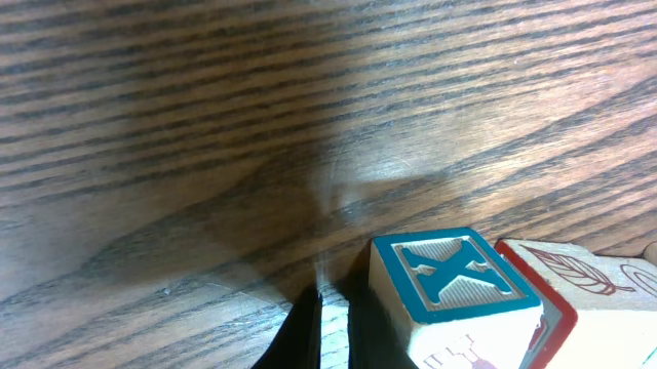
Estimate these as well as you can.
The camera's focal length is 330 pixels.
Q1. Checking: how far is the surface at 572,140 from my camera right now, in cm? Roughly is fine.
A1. Close to 9 centimetres.

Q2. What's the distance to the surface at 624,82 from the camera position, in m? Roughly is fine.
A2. The surface at 624,82 sits about 0.08 metres away.

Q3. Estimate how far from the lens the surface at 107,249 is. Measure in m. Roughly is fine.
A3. That's 0.08 metres.

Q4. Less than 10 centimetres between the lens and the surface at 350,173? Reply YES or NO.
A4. YES.

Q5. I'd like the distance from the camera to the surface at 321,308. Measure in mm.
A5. 94 millimetres or so.

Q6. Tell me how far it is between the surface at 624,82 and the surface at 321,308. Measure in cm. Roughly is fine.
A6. Roughly 10 centimetres.

